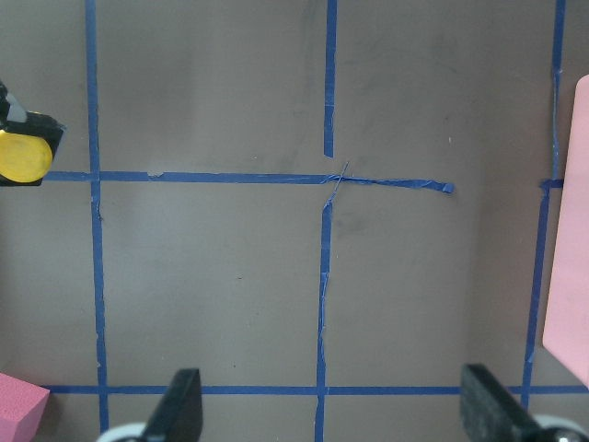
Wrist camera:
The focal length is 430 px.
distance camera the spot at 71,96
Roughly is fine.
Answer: 43 centimetres
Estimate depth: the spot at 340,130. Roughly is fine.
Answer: 44 centimetres
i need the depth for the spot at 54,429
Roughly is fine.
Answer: 48 centimetres
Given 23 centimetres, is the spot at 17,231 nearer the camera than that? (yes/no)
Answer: no
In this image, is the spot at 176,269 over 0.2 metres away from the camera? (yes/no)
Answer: yes
